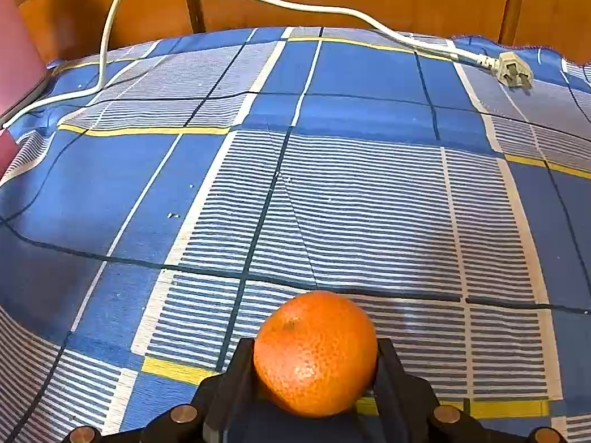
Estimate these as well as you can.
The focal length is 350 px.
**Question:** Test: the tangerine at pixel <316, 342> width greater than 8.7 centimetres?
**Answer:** No.

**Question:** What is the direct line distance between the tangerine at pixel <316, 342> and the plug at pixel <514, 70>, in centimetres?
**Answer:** 30.4 centimetres.

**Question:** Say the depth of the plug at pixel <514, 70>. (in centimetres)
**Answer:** 24.5 centimetres.

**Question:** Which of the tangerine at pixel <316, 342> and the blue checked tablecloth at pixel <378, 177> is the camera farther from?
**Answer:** The blue checked tablecloth.

